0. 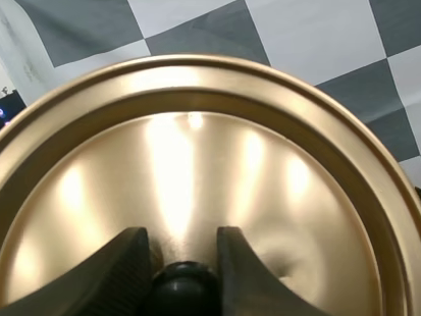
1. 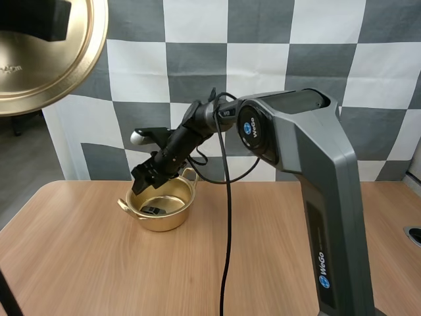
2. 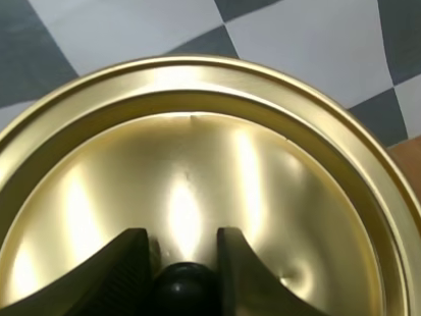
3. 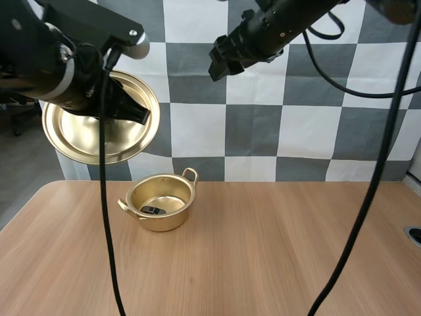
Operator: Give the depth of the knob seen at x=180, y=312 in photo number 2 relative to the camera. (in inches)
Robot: The depth at the knob seen at x=180, y=312 in photo number 2 is 4.5 inches.
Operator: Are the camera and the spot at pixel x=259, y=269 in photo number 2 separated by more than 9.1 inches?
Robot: no
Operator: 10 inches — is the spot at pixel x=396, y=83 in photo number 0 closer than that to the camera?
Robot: no
